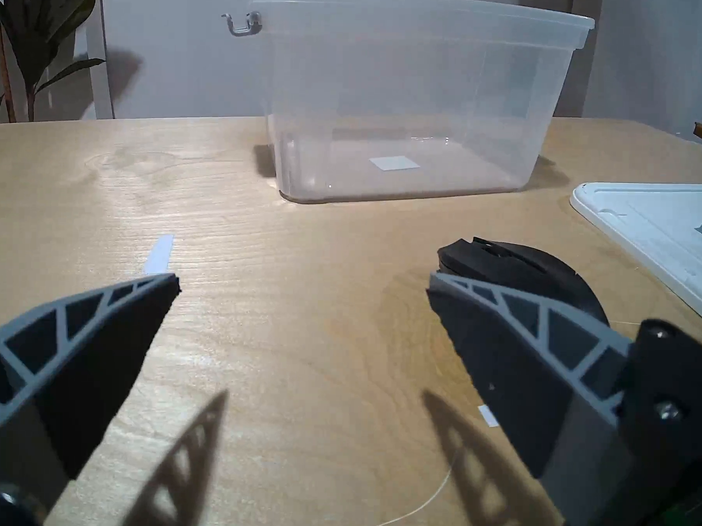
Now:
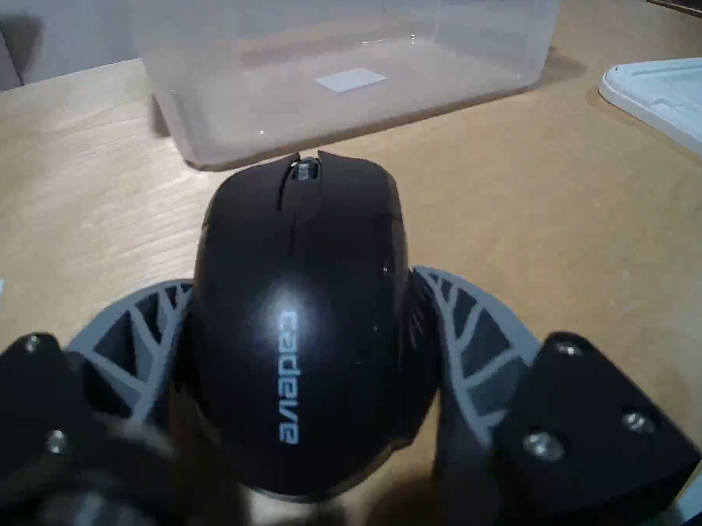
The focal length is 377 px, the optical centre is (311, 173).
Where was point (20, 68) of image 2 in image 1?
[114, 94]
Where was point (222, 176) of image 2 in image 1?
[305, 207]
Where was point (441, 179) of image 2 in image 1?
[437, 232]
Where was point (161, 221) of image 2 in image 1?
[267, 223]
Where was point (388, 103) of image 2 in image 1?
[415, 182]
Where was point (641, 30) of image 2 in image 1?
[642, 157]
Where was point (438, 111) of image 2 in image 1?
[448, 194]
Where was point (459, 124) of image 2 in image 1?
[460, 204]
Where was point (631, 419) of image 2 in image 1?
on the gripper
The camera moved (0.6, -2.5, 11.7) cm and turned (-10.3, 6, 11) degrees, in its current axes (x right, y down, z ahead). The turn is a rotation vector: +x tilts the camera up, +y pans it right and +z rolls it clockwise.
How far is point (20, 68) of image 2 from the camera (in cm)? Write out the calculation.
In image 1: (114, 94)
Lens distortion: too large to triangulate
Depth ~ 118.0 cm
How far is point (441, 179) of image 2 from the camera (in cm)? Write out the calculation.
In image 1: (437, 232)
Lens distortion: small
Corrected for the turn = (437, 232) rotated by (10.3, -6, -11) degrees = (396, 143)
Shift in x = 396 - 441 = -45 px
Pixels from centre = 396 - 311 = 85 px
Depth = (focal length * move right - pixels from centre * move ahead) / shift = (377 * 0.6 - 85 * 11.7) / (-45) = (226.2 - 994.5) / (-45) = -768.3 / (-45) = 17.1 cm
